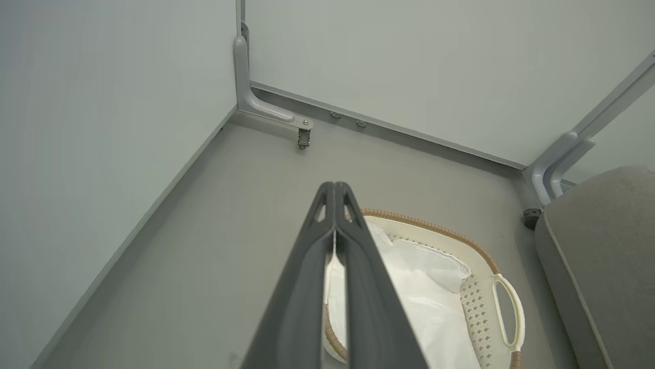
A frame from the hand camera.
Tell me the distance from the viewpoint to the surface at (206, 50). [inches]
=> 17.7
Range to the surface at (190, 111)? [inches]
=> 18.1
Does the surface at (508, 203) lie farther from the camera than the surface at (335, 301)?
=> yes
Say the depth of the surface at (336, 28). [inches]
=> 23.8
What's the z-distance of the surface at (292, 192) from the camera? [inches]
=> 24.3
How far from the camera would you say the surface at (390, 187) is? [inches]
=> 27.6
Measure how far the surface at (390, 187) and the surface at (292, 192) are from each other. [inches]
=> 10.9
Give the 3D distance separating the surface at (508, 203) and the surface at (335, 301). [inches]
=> 27.0
